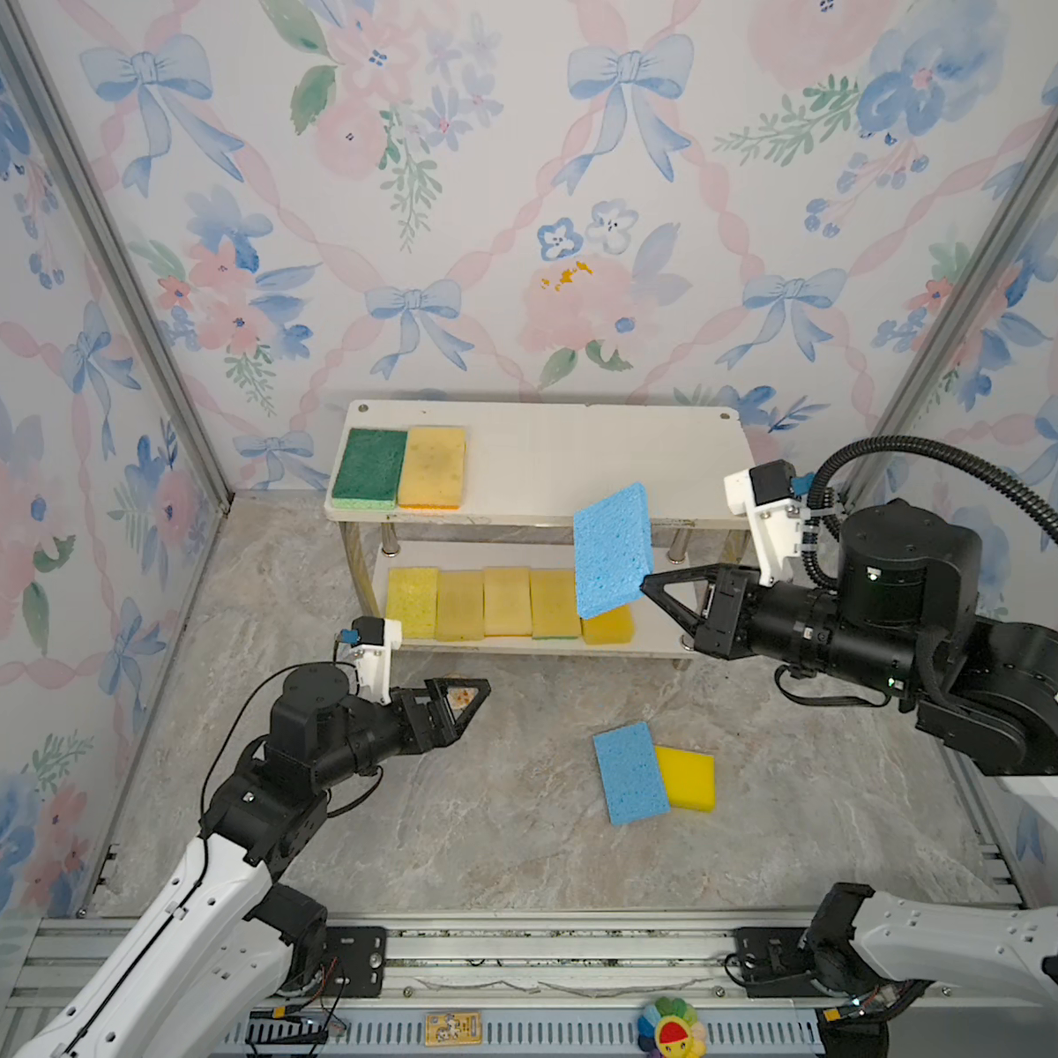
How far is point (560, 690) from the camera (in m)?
0.981
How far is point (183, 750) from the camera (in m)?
0.918
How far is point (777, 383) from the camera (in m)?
1.094
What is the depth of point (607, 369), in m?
1.071
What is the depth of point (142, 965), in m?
0.456
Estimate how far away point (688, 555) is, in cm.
105.4
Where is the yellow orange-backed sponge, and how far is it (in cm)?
(507, 606), 97.5 cm
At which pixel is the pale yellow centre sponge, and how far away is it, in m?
(460, 592), 0.991 m
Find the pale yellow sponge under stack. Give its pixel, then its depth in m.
(433, 477), 0.740 m
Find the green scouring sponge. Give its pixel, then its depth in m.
(370, 465), 0.749 m
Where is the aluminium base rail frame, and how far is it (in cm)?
(629, 985), 75.7 cm
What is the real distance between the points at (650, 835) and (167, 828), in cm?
62.5
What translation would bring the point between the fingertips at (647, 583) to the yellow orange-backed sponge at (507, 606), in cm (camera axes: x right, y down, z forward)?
-11.4, 4.6, 41.5
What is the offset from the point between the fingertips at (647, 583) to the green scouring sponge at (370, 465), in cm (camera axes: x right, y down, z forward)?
-27.2, -12.9, 19.0
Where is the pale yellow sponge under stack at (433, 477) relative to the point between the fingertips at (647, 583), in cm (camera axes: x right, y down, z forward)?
-20.0, -11.3, 18.1
